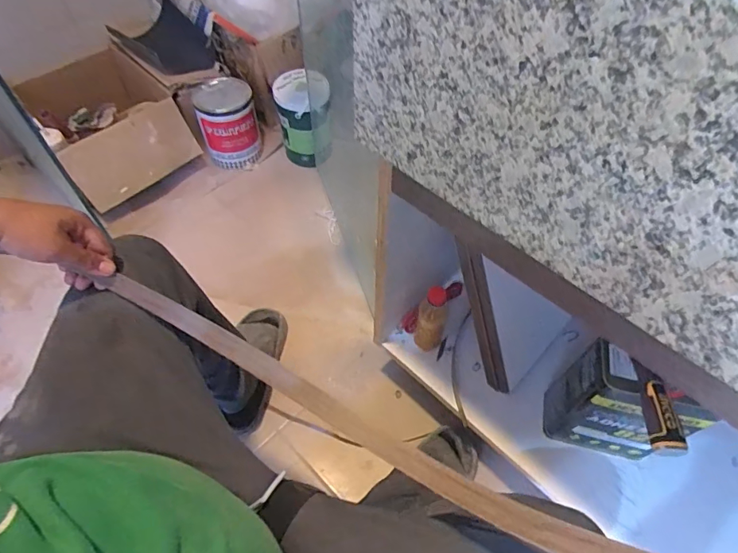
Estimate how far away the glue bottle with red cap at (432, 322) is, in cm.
83.7
